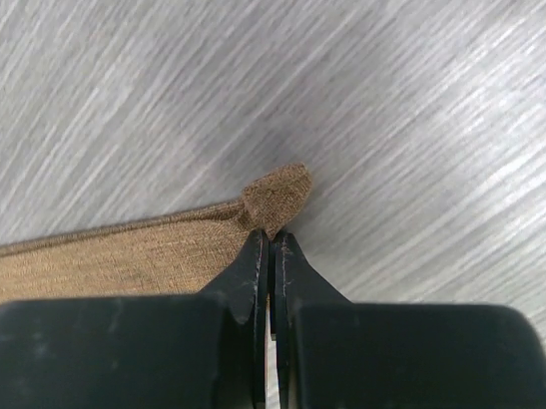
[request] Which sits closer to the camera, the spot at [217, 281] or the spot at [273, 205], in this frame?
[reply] The spot at [217, 281]
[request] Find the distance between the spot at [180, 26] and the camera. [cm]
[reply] 13.9 centimeters
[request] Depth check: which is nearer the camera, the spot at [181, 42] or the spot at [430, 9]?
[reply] The spot at [430, 9]
